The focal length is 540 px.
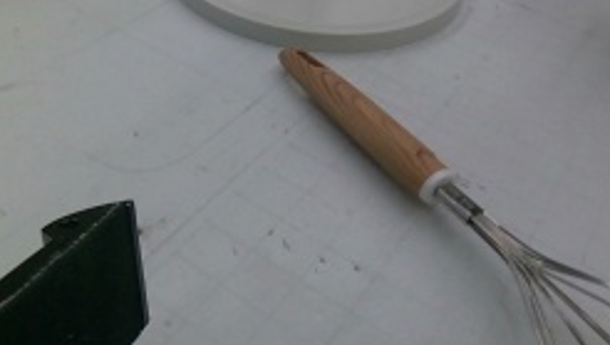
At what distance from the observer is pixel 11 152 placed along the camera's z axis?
24.9cm

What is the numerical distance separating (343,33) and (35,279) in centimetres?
26.9

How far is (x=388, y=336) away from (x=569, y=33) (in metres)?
0.267

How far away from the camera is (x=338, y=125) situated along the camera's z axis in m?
0.264

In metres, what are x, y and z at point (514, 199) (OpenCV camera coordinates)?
(0.100, 0.013, 0.249)

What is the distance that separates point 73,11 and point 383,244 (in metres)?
0.233

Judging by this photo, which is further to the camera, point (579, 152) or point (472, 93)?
point (472, 93)

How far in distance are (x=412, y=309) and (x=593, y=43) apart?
0.252 meters

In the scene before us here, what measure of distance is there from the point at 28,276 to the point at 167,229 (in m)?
0.159

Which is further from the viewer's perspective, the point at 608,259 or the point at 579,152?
the point at 579,152

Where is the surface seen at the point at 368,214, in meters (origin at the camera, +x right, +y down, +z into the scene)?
(0.028, 0.019, 0.237)

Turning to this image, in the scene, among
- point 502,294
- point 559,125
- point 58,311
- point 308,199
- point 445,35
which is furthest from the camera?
point 445,35

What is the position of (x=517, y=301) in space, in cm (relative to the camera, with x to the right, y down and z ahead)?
(8.6, 5.2, 21.0)

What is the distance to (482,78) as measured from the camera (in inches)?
12.33

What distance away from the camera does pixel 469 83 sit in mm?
309

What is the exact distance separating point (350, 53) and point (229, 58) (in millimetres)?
70

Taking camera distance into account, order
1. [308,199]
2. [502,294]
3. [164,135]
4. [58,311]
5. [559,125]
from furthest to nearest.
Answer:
[559,125]
[164,135]
[308,199]
[502,294]
[58,311]

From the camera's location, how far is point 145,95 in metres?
0.282

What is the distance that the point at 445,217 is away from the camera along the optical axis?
23.8 centimetres

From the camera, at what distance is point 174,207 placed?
0.766ft

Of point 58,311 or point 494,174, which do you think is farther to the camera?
point 494,174

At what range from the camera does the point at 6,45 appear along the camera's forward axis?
30.2cm

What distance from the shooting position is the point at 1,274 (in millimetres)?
206
